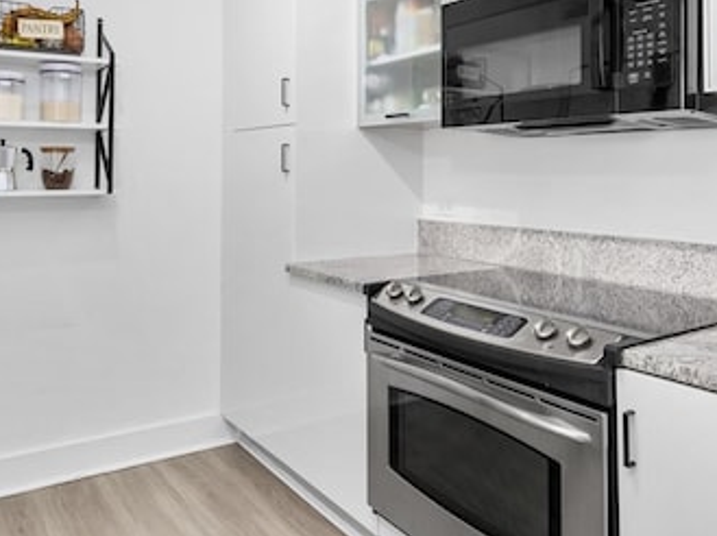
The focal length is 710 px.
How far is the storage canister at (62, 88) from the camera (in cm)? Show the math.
Endpoints: (59, 62), (60, 123)
True size ≈ 22.3 cm
Size in the image = √((60 − 59)² + (123 − 62)²) = 61 px
Depth = focal length × true size / size in the image = 710 × 22.3 / 61 = 259.6 cm
